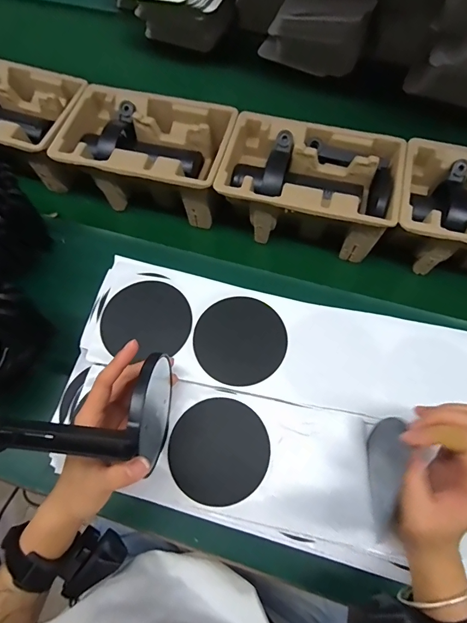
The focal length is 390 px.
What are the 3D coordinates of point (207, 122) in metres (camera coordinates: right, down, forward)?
(-0.036, -0.265, 0.543)

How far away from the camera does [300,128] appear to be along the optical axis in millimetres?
514

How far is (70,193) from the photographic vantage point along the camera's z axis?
0.62 m

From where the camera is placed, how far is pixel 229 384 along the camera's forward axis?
0.39 meters

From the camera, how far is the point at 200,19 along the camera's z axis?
687mm

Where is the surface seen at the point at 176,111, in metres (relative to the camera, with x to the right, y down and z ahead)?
(-0.080, -0.282, 0.547)

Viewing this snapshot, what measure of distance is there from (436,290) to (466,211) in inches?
5.49

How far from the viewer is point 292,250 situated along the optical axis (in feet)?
1.89

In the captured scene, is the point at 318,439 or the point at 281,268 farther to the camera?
the point at 281,268

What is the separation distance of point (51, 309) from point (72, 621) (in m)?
0.39

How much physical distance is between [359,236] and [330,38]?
0.38m

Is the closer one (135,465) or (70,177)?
(135,465)

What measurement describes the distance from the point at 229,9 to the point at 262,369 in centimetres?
69.4

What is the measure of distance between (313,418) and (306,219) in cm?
28.4

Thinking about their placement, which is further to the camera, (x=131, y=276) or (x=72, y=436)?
(x=131, y=276)

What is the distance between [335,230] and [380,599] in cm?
41.4

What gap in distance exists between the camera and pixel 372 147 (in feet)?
1.69

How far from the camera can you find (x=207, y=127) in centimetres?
52.7

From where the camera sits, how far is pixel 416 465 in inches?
10.93

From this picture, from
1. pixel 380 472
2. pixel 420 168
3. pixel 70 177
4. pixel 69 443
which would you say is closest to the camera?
pixel 69 443

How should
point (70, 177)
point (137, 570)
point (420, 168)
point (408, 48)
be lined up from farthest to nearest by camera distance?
point (408, 48)
point (70, 177)
point (420, 168)
point (137, 570)

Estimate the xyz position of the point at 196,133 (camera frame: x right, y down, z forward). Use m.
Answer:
(-0.049, -0.242, 0.525)

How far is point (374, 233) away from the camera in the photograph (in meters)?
0.48
